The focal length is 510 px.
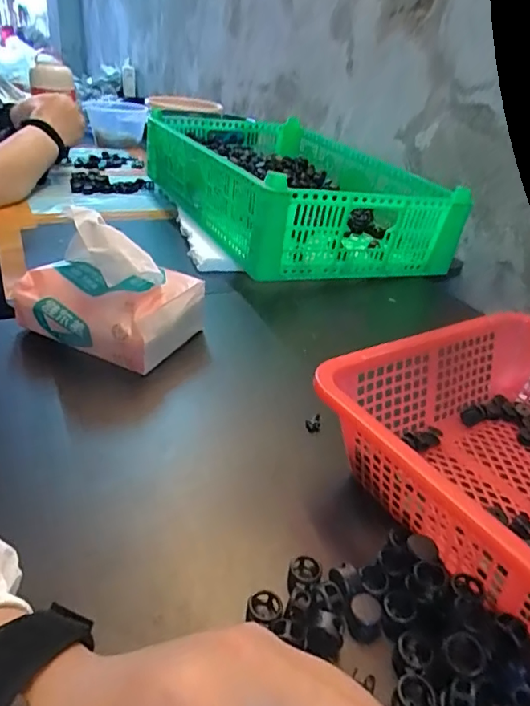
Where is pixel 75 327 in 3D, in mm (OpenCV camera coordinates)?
(-154, -20, 410)

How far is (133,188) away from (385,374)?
2.215 feet

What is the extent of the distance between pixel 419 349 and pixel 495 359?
3.82 inches

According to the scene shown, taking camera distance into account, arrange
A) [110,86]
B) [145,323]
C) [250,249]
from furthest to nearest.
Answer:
[110,86] > [250,249] > [145,323]

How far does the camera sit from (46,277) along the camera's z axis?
42.9cm

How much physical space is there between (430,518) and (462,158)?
597mm

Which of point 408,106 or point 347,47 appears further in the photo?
point 347,47

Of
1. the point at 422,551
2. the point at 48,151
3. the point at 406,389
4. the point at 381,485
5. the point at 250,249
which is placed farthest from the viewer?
the point at 48,151

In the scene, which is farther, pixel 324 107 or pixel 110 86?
pixel 110 86

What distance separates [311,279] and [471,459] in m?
0.290

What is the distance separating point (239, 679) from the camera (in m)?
0.132

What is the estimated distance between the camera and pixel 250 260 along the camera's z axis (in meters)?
0.580

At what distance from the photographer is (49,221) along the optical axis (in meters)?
0.689

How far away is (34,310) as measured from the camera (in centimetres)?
41.7

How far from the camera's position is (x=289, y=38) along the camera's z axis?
1009 millimetres

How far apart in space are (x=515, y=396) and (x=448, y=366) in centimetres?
8.5

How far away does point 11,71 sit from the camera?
5.263 feet

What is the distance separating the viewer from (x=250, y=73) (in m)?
1.254

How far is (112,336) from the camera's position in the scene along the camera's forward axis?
0.397 m

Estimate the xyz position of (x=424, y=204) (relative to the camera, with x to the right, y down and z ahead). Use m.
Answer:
(0.189, -0.176, 0.599)

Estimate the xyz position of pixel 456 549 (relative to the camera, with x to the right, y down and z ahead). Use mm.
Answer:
(99, 102, 262)

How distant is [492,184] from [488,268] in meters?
0.111

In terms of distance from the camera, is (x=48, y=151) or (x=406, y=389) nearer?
(x=406, y=389)
